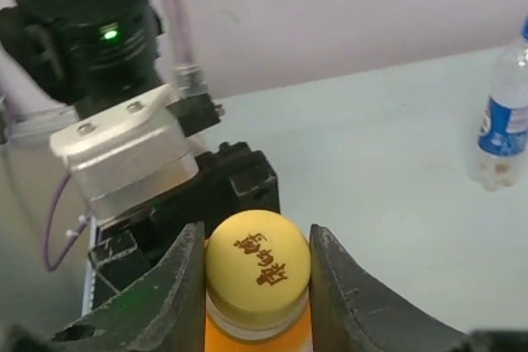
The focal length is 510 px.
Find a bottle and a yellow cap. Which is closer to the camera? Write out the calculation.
Bottle: pixel (526, 68), depth ≈ 54.2 cm
Yellow cap: pixel (258, 250), depth ≈ 13.3 cm
Depths: 13.3 < 54.2
Closer to the camera: yellow cap
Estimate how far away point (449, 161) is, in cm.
71.8
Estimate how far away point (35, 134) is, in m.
0.86
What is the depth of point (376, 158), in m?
0.74
